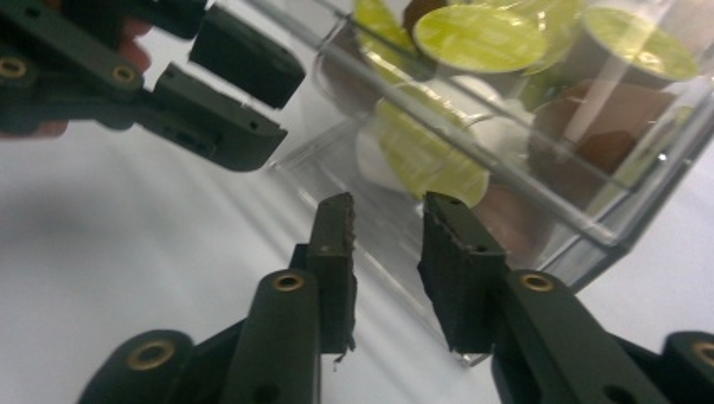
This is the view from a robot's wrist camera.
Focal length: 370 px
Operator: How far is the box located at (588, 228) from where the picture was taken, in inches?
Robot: approximately 2.9 inches
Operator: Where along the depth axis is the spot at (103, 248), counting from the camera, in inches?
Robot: approximately 7.6 inches
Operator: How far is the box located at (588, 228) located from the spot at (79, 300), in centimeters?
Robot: approximately 21.2 centimeters
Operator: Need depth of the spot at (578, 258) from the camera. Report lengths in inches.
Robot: approximately 3.1 inches
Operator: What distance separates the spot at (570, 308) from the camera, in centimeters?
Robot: approximately 6.1 centimeters
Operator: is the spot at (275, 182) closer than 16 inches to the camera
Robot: yes
